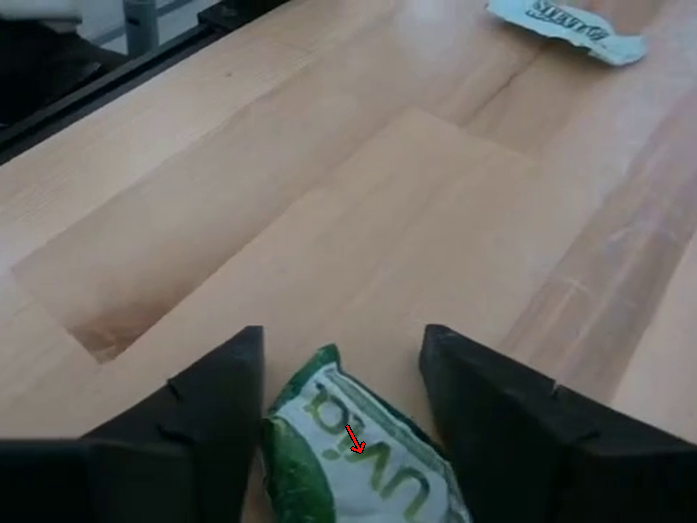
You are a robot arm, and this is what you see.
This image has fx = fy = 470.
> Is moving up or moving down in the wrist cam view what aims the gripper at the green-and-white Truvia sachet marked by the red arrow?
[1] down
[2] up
1
